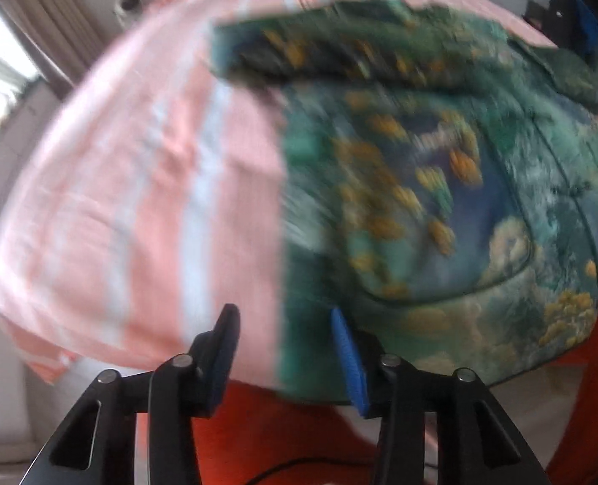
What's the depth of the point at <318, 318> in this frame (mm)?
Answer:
144 millimeters.
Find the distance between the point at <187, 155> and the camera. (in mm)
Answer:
203 millimeters.
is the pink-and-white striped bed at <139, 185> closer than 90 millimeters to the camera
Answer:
Nope.
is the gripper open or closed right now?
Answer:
it's open, with a gap between the two fingers.
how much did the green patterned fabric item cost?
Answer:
i can't tell what it cost from a photo.
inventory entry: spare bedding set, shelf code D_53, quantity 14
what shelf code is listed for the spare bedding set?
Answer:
the shelf code listed is D_53.
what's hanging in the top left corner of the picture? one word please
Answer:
curtain
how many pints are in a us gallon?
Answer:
there are 8 pints in a us gallon.
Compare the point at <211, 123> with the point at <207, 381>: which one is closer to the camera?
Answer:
The point at <207, 381>.
